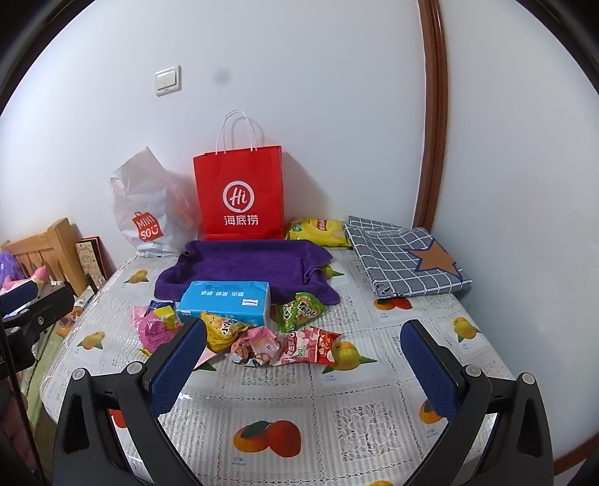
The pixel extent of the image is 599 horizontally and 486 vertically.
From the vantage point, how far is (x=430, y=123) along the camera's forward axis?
54.3cm

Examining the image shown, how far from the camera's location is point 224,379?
0.936 feet

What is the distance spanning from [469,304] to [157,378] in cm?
64.6

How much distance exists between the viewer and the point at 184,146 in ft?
1.861

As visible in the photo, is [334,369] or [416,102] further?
[416,102]

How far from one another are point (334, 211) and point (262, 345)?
516 millimetres

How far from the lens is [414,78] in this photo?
0.488m

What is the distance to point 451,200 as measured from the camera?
22.25 inches

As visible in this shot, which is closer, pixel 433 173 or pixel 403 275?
pixel 403 275

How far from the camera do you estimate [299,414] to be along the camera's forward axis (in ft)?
0.803

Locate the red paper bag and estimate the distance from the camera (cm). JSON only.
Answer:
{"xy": [239, 194], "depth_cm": 56.0}

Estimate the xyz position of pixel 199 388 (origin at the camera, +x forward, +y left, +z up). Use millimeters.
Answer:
(263, 149, -191)

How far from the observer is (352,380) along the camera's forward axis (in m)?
0.288

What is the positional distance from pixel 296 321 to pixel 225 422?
203 millimetres

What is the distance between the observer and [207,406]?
0.243 metres

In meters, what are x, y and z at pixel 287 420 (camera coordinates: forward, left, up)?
(0.237, 0.021, -0.211)

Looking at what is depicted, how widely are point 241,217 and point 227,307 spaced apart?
306mm

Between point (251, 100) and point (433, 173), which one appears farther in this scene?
point (433, 173)

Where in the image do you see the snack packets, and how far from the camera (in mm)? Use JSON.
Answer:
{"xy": [262, 336], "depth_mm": 307}
